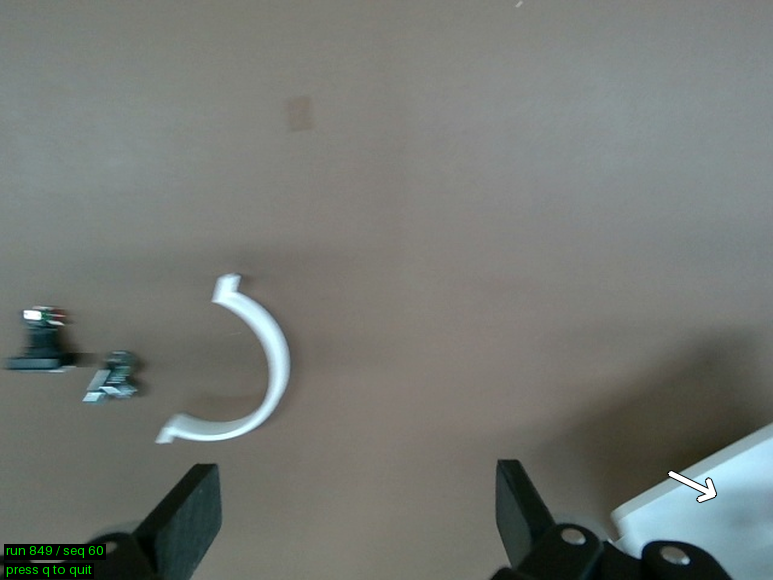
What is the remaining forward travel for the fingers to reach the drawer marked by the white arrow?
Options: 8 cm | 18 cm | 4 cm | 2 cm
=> 18 cm
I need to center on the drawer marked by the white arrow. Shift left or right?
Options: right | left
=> right
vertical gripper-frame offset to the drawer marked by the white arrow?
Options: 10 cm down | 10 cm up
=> 10 cm down
